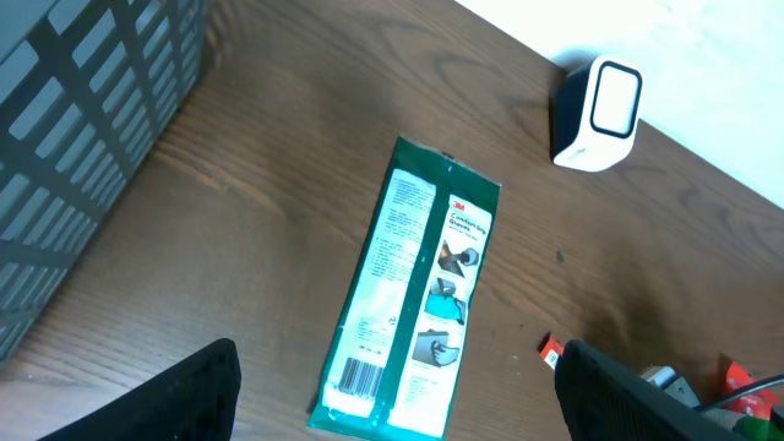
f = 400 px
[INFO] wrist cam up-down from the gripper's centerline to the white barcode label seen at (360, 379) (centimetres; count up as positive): -22.0
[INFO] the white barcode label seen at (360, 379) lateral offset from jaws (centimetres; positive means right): -3.2
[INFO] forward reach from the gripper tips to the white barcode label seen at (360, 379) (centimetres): 19.4
